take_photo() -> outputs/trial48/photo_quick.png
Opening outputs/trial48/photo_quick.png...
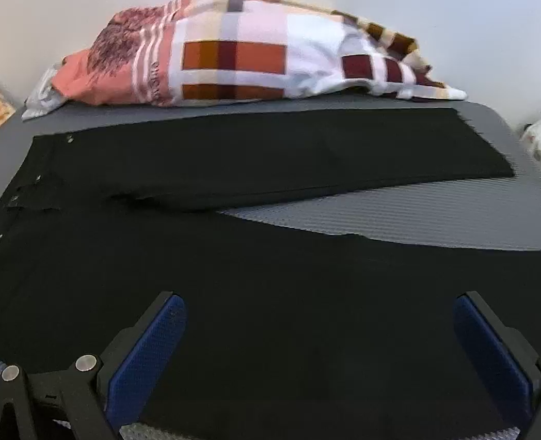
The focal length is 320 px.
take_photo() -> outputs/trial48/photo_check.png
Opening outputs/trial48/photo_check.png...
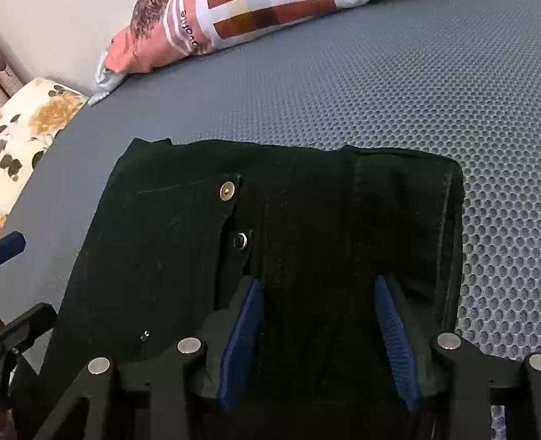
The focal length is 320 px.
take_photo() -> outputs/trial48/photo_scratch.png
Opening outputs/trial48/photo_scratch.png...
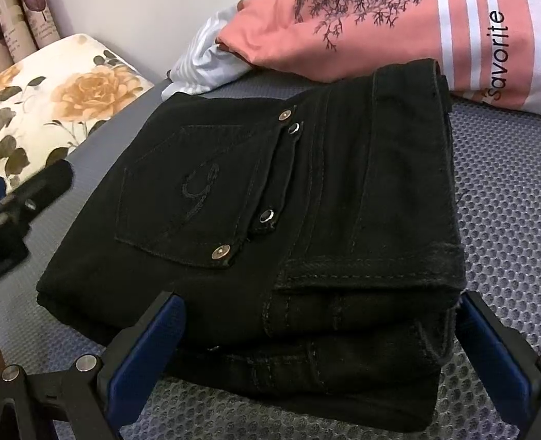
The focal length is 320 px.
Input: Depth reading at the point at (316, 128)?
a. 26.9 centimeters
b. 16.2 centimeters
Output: b. 16.2 centimeters
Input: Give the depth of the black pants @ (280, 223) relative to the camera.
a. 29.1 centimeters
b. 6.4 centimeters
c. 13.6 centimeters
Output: c. 13.6 centimeters
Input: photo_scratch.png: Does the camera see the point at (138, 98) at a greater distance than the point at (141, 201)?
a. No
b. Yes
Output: b. Yes
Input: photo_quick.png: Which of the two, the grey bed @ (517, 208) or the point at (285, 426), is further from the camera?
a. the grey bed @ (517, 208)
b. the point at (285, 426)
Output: a. the grey bed @ (517, 208)
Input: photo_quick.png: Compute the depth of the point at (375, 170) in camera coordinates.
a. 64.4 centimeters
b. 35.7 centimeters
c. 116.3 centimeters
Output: b. 35.7 centimeters
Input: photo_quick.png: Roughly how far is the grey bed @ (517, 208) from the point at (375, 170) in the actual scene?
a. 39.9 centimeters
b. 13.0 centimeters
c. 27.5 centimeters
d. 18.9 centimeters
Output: d. 18.9 centimeters
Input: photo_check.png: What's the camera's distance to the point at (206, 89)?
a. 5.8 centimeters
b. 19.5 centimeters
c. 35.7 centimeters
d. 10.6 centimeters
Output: c. 35.7 centimeters
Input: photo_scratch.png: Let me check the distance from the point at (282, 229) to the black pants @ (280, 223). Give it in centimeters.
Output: 0.4 centimeters.
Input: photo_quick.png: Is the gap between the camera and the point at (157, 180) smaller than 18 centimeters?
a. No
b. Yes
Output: a. No
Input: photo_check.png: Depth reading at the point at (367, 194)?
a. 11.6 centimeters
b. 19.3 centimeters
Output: a. 11.6 centimeters
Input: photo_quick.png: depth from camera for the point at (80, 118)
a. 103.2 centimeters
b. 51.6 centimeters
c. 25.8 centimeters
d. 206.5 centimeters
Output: b. 51.6 centimeters
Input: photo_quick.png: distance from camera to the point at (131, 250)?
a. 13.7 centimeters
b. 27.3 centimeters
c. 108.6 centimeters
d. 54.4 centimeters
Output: b. 27.3 centimeters
